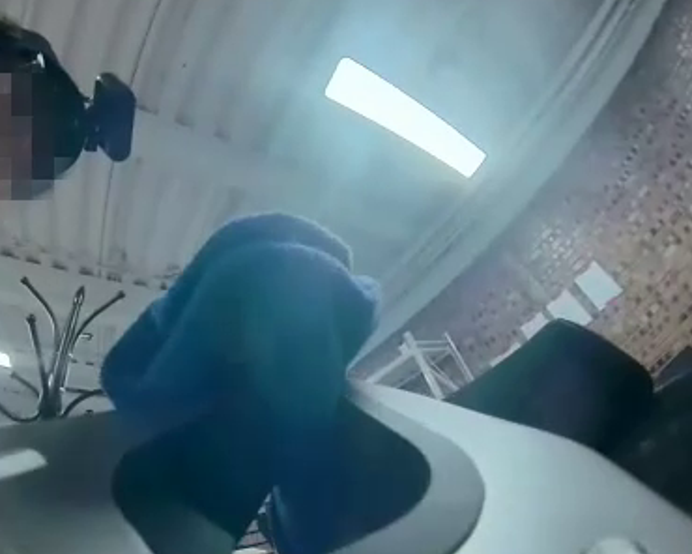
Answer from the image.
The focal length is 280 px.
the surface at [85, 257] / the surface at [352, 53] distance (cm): 253
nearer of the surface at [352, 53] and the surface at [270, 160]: surface at [352, 53]
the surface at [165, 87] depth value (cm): 115
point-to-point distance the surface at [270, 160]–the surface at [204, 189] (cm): 52
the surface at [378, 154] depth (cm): 200
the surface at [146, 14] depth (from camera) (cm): 82
